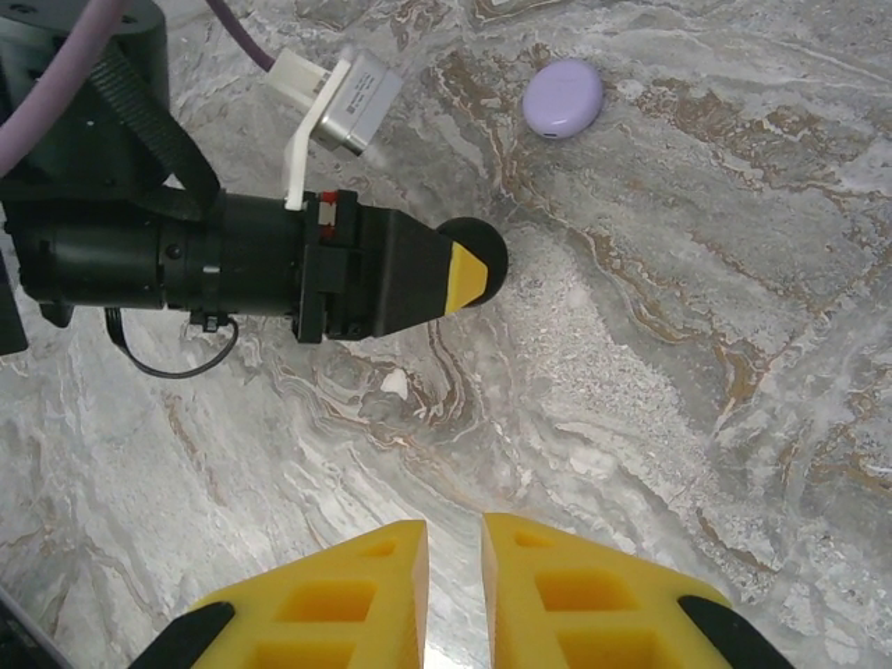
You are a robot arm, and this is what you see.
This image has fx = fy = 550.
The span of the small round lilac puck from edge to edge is 2 inches.
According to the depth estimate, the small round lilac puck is 13 inches from the camera.
